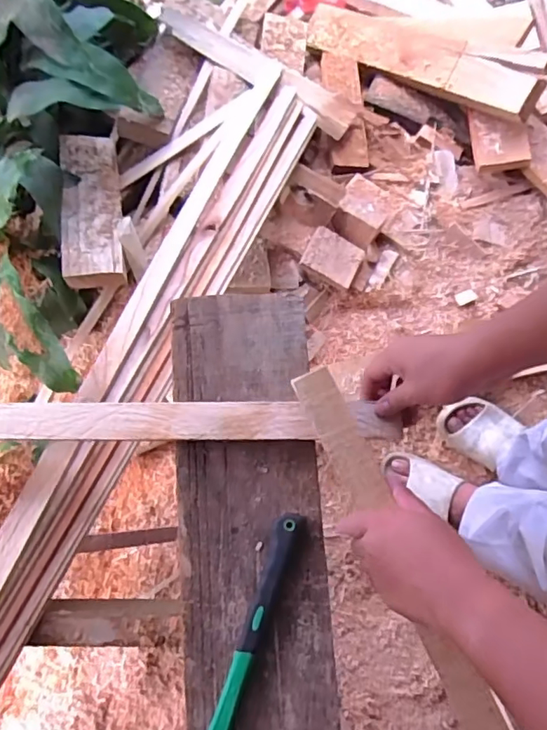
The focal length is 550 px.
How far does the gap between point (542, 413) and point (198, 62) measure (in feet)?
3.662

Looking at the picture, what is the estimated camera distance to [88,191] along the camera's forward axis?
1130 millimetres

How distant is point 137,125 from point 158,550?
34.81 inches

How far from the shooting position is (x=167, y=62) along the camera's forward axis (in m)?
1.262

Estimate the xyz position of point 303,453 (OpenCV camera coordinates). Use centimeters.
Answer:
(3.3, 9.7, 59.6)

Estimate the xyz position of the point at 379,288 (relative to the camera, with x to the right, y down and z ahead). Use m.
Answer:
(0.240, -0.175, 1.244)

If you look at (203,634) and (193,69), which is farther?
(193,69)

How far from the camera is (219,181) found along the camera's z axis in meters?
1.127

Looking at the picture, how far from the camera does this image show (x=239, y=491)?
23.22 inches

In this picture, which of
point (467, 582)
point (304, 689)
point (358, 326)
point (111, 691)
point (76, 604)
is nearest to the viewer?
point (467, 582)

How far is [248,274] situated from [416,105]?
2.095ft

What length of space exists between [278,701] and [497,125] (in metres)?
1.242

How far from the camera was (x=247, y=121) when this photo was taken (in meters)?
1.204

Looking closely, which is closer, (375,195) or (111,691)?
(111,691)

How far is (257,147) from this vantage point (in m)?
1.149

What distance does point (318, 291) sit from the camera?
1.222 m

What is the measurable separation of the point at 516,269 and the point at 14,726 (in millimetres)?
1408

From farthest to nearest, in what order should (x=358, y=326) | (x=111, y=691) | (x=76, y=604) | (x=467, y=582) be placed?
1. (x=358, y=326)
2. (x=111, y=691)
3. (x=76, y=604)
4. (x=467, y=582)

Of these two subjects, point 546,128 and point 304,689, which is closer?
point 304,689

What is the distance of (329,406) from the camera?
1.783ft

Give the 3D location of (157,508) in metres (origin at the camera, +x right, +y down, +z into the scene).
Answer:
(-0.223, 0.276, 1.051)

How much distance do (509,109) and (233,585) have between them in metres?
1.189

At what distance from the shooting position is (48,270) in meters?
1.077
